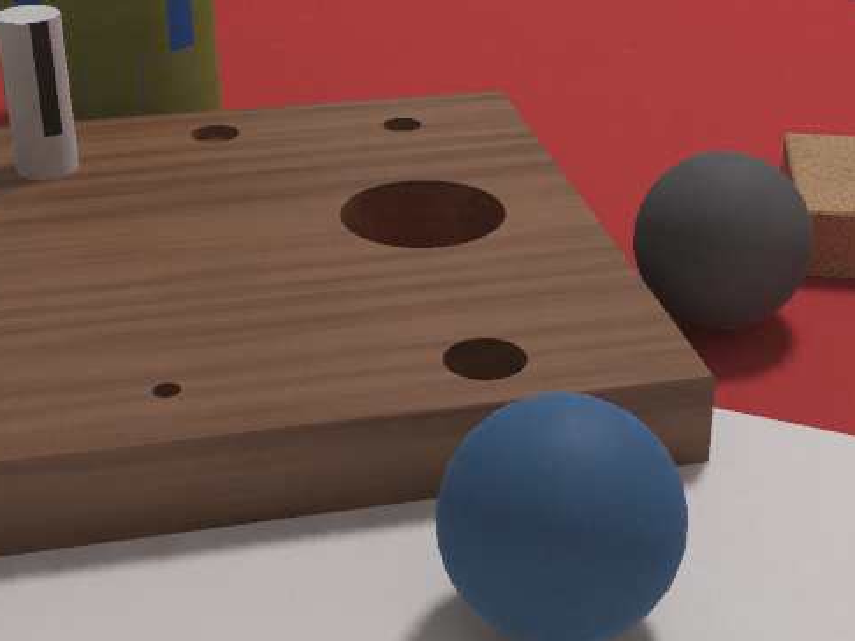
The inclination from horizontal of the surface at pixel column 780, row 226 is 61 degrees.
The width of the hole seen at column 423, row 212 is 4 centimeters.
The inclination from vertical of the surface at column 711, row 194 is 53 degrees.
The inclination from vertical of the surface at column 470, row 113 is 90 degrees.
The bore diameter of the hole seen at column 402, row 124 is 1 centimeter.
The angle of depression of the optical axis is 28 degrees.
